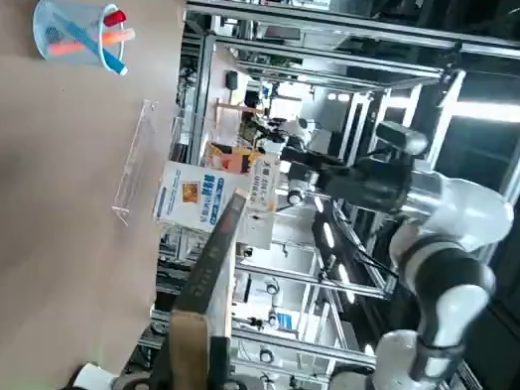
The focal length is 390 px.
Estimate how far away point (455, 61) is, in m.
1.125
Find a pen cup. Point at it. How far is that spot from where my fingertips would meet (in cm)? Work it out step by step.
Where the fingertips would meet: at (197, 356), depth ~ 15.6 cm
Pen cup: at (71, 33), depth ~ 54.2 cm
Forward = object depth - fingertip depth = 54.2 - 15.6 = 38.6 cm
Right of the fingertips ~ -19.9 cm
Down from the fingertips ~ -33.3 cm
Total distance = sqrt(forward**2 + right**2 + down**2) = sqrt(38.6**2 + (-19.9)**2 + (-33.3)**2) = 54.7 cm
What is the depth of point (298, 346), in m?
1.576
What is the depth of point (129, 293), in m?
1.219
